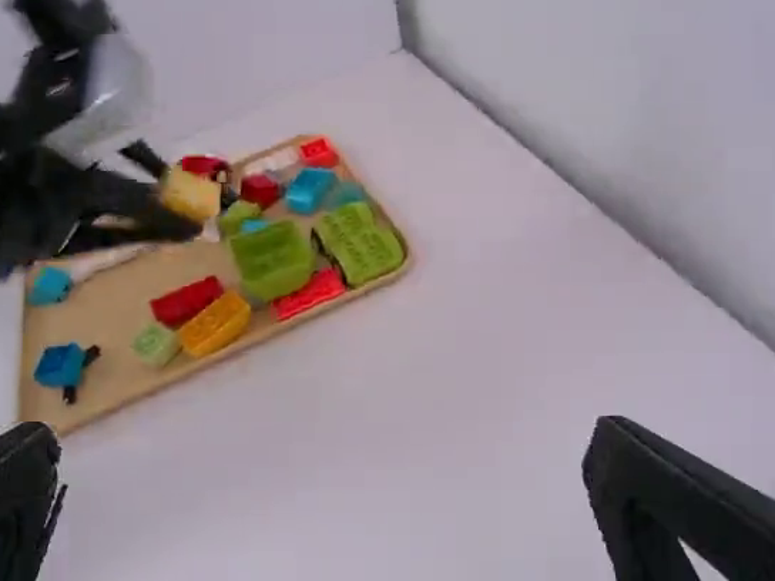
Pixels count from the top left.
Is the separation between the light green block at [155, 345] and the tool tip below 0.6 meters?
yes
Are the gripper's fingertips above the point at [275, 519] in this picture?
yes
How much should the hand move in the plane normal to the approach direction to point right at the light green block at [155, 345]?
0.144 meters to the left; 0.214 meters down
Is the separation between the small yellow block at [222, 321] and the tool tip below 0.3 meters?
no
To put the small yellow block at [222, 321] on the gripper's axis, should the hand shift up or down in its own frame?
down
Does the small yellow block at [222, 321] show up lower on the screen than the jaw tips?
no
